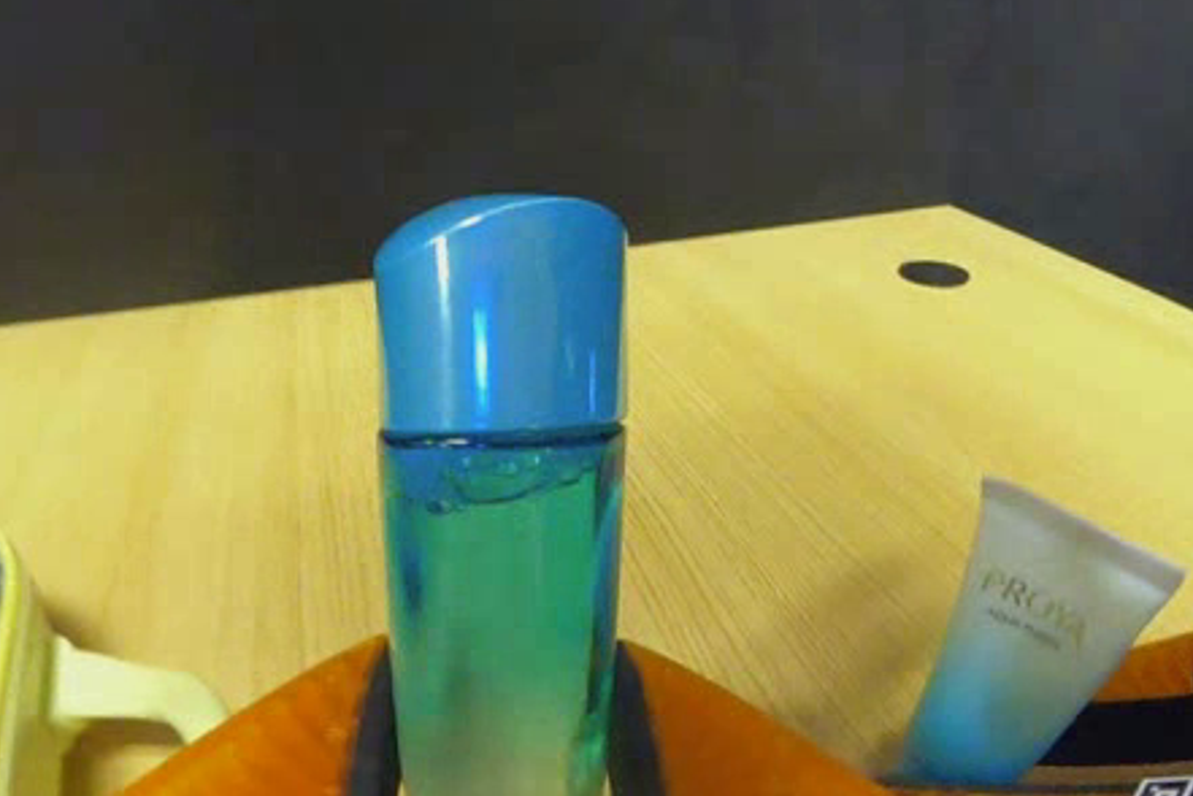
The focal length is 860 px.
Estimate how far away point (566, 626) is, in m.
0.113
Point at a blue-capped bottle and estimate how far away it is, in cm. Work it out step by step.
Position in the image: (496, 277)
Edge pixels: (390, 569), (615, 569)
Span in the image = 615 - 390 = 225 px
Real span ≈ 3.2 cm
Distance = focal length * real span / span in the image = 860 * 3.2 / 225 = 12.2 cm
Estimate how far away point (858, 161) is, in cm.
73.1
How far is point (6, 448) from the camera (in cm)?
44.7
